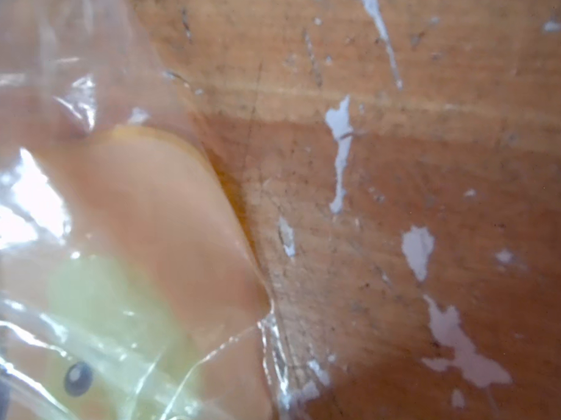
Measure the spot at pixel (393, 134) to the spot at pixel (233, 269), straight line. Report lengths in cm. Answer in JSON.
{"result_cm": 4.5}

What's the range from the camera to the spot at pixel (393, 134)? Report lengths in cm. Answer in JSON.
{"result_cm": 8.3}

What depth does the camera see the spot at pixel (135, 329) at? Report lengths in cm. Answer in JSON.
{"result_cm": 10.2}

